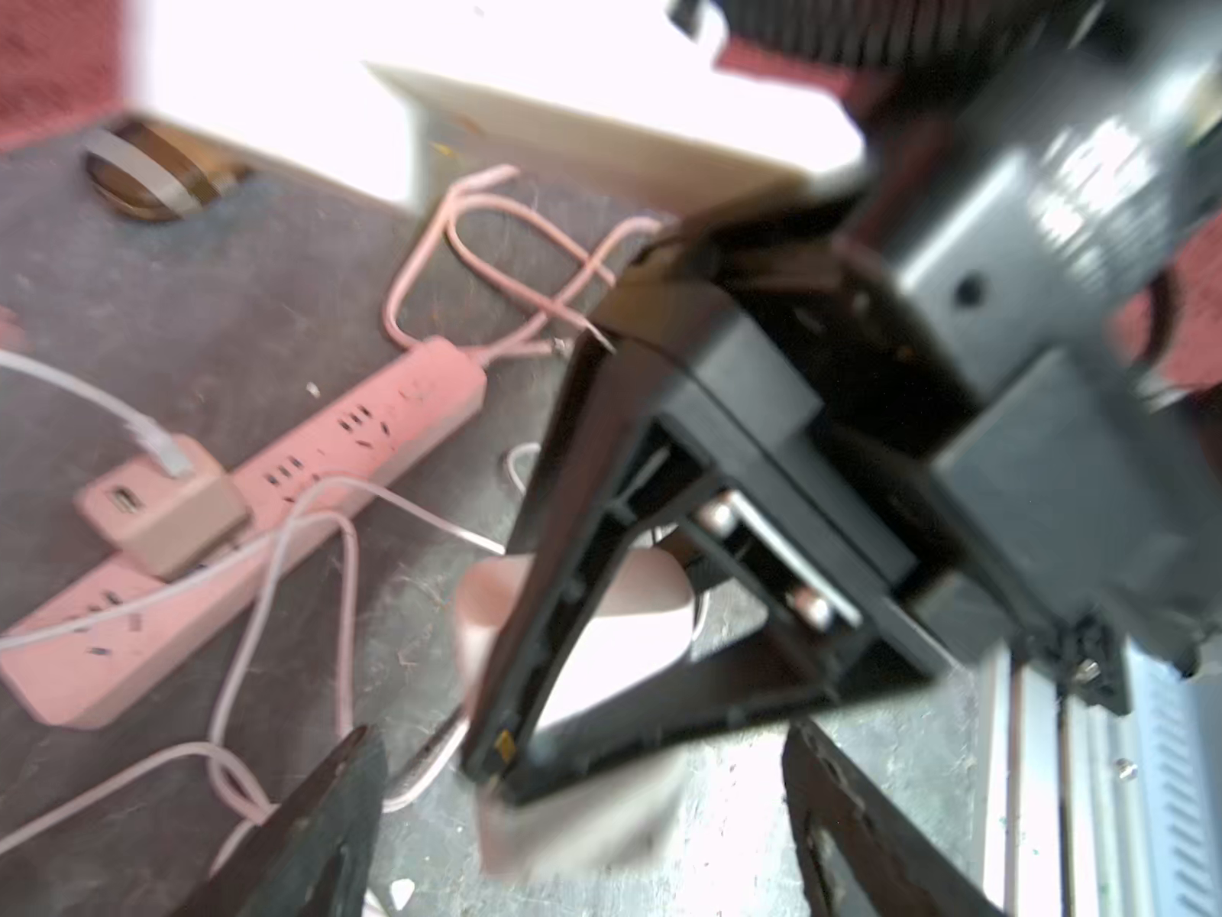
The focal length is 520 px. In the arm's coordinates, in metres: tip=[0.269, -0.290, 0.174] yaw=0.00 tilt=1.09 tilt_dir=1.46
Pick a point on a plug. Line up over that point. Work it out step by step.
Plug: pixel (162, 517)
Spot straight below the gripper: (582, 746)
Error right in the image ≈ -0.138 m
Error up in the image ≈ 0.077 m
Image right, in the arm's axes = (cos(yaw), sin(yaw)) = (cos(0.00), sin(0.00)) = (1.000, 0.000)
Image up, in the arm's axes = (-sin(yaw), cos(yaw)) = (0.000, 1.000)
Move = error right · image right + error up · image up = -0.138 · (1.000, 0.000) + 0.077 · (0.000, 1.000) = (-0.138, 0.077) m
Goal = tip + move = (0.269, -0.290) + (-0.138, 0.077) = (0.131, -0.213) m
Length of the move = √((-0.138)² + 0.077²) = 0.158 m
Already lined up (within 0.02 m)? 0.158 ≥ 0.02, so no
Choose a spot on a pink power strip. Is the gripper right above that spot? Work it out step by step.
Pink power strip: pixel (80, 676)
Spot straight below the gripper: (582, 746)
Error right in the image ≈ -0.165 m
Error up in the image ≈ 0.034 m
Image right, in the arm's axes = (cos(yaw), sin(yaw)) = (cos(0.00), sin(0.00)) = (1.000, 0.000)
Image up, in the arm's axes = (-sin(yaw), cos(yaw)) = (0.000, 1.000)
Move = error right · image right + error up · image up = -0.165 · (1.000, 0.000) + 0.034 · (0.000, 1.000) = (-0.165, 0.034) m
Goal = tip + move = (0.269, -0.290) + (-0.165, 0.034) = (0.104, -0.256) m
Length of the move = √((-0.165)² + 0.034²) = 0.168 m
Lined up (within 0.02 m)? 0.168 ≥ 0.02, so no
